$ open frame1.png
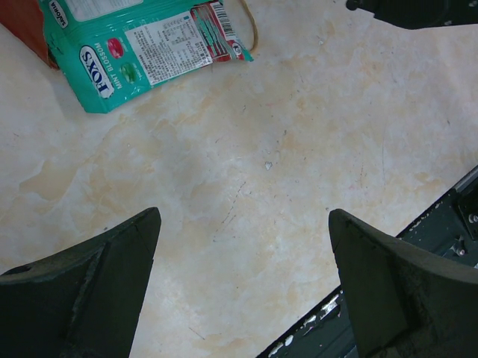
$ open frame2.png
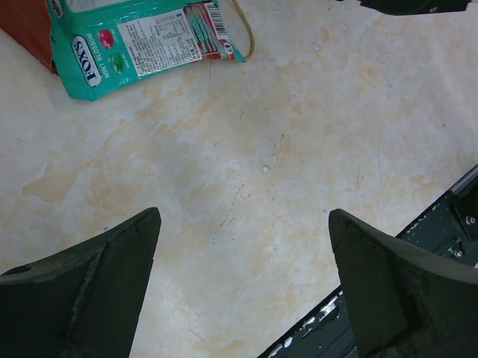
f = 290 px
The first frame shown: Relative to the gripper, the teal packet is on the left.
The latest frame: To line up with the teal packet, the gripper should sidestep left.
